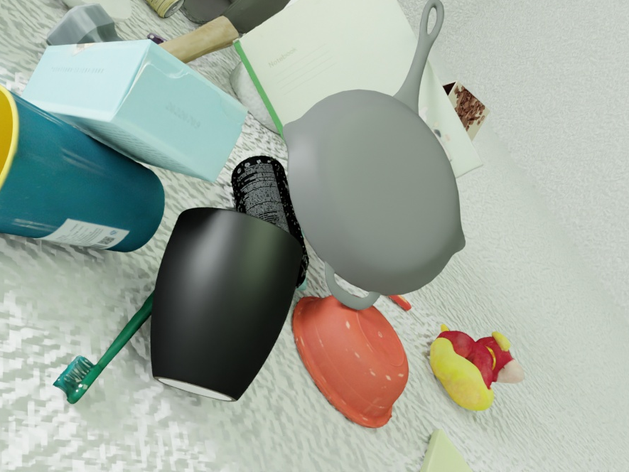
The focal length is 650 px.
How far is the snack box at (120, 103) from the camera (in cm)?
41.8
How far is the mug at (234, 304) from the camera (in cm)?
41.5
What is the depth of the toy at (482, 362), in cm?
74.3
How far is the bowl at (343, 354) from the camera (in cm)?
57.0
